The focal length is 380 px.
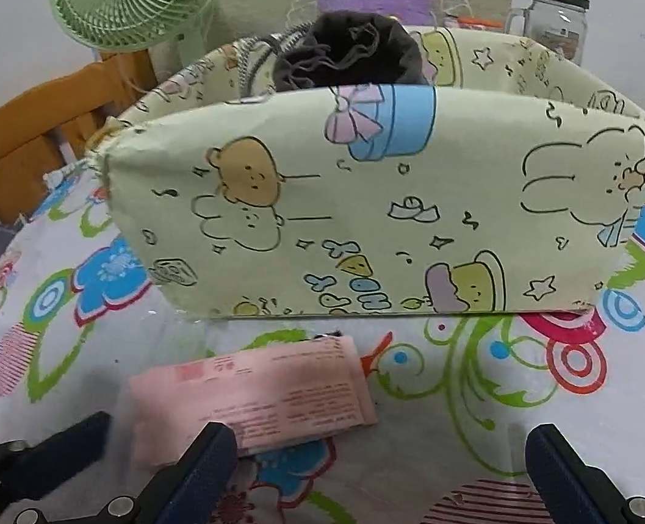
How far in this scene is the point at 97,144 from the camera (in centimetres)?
10.3

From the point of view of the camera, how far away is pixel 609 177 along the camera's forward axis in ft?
0.300

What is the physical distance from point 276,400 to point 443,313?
0.247ft

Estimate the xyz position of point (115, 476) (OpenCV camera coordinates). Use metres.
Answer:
(-0.093, 0.084, 0.123)

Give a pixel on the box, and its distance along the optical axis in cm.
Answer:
(384, 210), 11.2 cm

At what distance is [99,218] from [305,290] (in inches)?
9.30

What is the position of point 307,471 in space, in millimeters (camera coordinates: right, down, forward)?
(-7, 72, 117)

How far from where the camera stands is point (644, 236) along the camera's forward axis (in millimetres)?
177

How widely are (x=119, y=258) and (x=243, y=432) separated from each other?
0.164 meters

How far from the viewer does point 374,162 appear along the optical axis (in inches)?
3.95

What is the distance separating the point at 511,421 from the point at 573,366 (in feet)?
0.133

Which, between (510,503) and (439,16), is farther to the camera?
(439,16)

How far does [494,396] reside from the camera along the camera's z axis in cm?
12.5

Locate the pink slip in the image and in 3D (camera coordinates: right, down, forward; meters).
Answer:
(256,393), at (-0.026, 0.049, 0.136)

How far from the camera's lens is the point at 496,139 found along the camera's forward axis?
0.090m

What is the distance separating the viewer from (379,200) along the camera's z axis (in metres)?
0.109

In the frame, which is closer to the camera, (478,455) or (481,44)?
(478,455)

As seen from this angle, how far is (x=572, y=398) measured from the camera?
0.117 meters
